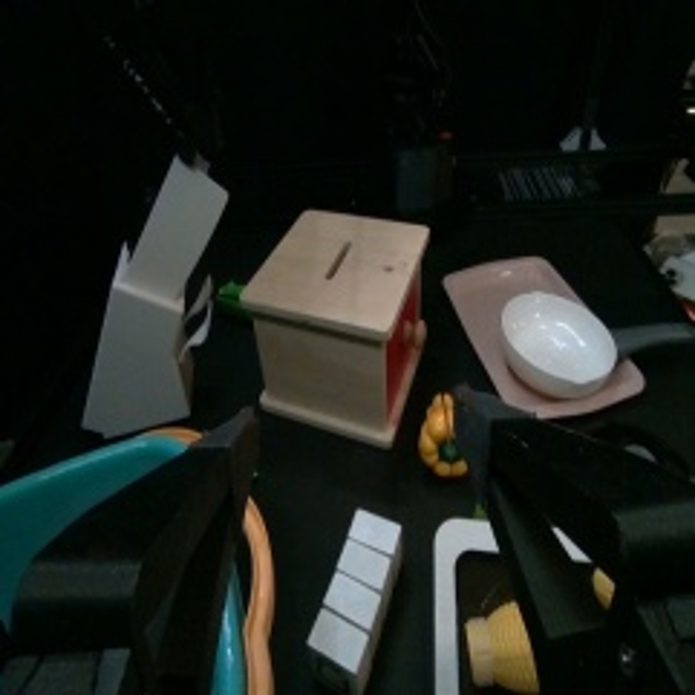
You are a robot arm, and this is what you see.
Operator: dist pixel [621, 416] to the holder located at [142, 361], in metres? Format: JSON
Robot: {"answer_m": 0.422}
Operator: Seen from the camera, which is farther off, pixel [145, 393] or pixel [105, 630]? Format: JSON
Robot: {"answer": "pixel [145, 393]"}
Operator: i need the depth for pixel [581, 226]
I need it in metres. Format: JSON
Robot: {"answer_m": 0.607}
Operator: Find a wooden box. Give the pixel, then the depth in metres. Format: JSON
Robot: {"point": [338, 321], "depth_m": 0.352}
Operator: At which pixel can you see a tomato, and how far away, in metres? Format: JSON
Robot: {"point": null, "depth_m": null}
